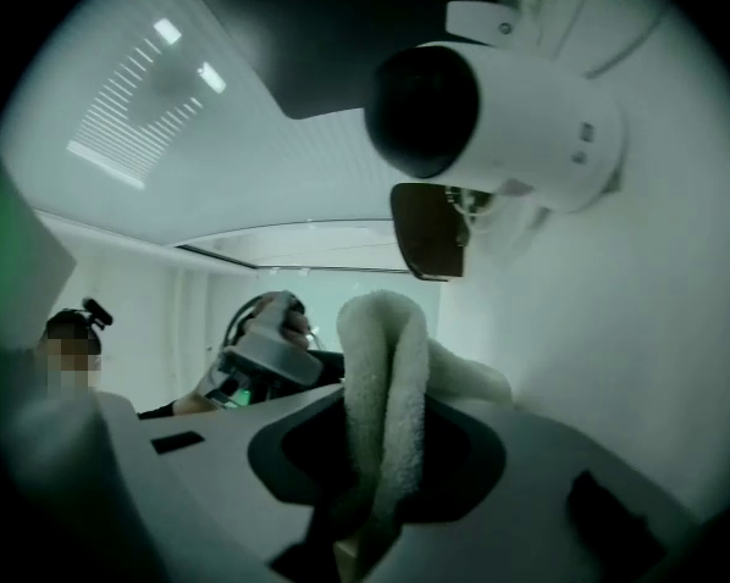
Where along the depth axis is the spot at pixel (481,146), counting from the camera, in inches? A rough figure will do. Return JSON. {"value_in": 2}
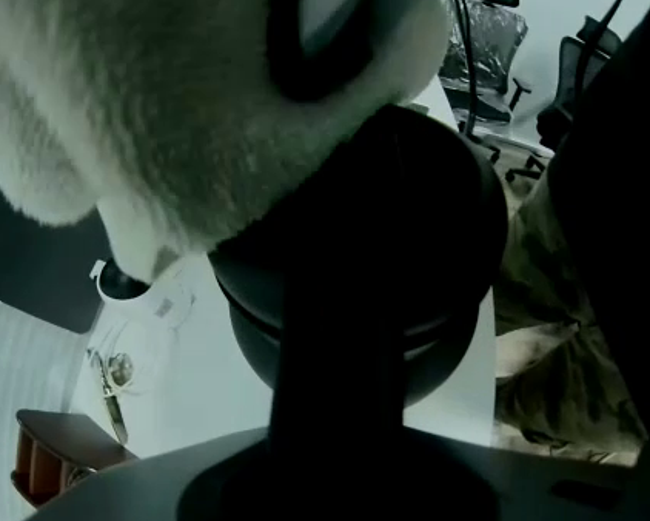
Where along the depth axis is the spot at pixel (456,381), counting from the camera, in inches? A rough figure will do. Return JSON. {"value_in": 8}
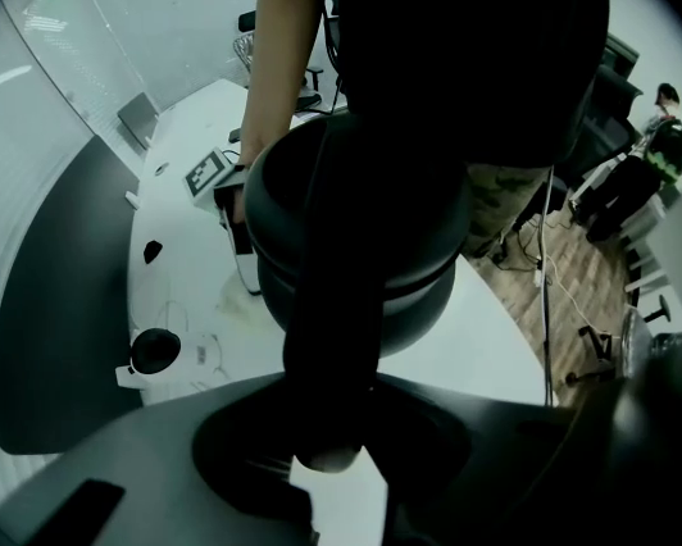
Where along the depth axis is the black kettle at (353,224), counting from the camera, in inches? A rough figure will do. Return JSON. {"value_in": 3}
